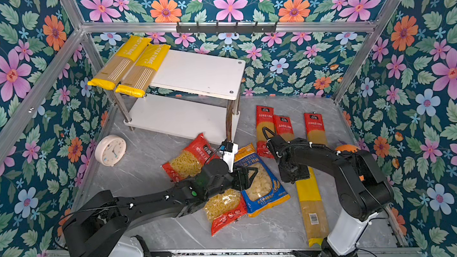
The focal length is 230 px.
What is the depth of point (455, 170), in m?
0.670
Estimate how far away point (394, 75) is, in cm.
88.2
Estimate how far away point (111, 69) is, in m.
0.804
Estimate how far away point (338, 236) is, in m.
0.621
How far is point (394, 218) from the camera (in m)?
0.893
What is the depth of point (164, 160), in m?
0.998
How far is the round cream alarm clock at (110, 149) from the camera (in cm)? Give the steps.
Edge pixels: (95, 143), (124, 155)
Real span: about 13.3 cm
Span in the image = sqrt((124 - 95)^2 + (155 - 143)^2) = 31 px
Distance = focal length * real span / span in the image = 230 * 13.3 / 31 = 98.7 cm
